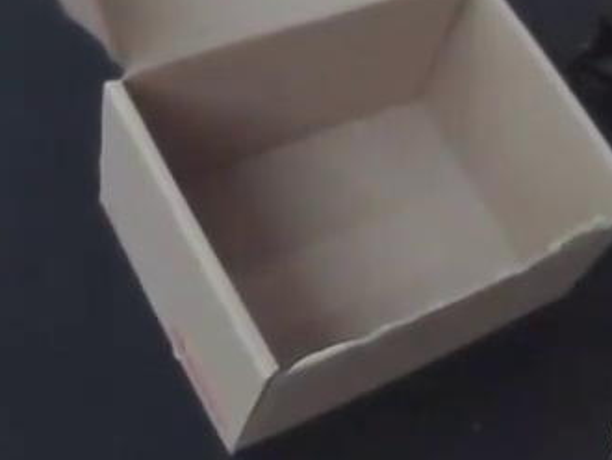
Q1. Order the spot at (395,344) and the spot at (351,193) by distance to the camera: which is closest?
A1. the spot at (395,344)

Q2. Of the two, the spot at (2,10) and the spot at (212,353), which is closest to the camera?
A2. the spot at (212,353)

Q3. From the camera's viewpoint, is the spot at (603,49) closer in than the spot at (525,162)?
A3. no

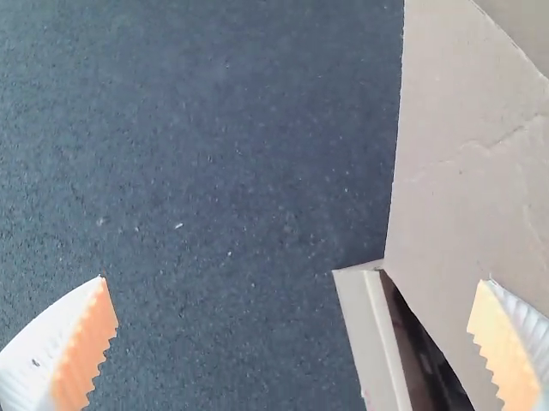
Q4. Order the spot at (527,301) and the spot at (107,169) by distance to the camera: which is closest?
A4. the spot at (527,301)

Q5. Of the two, the spot at (509,364) and the spot at (312,396), which is closest to the camera?
A5. the spot at (509,364)

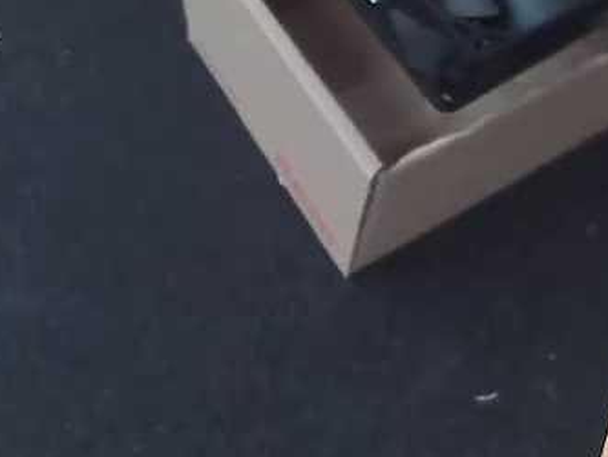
Q6. Of the two, the spot at (287,88) and the spot at (212,225), which is closest to the camera?
A6. the spot at (287,88)

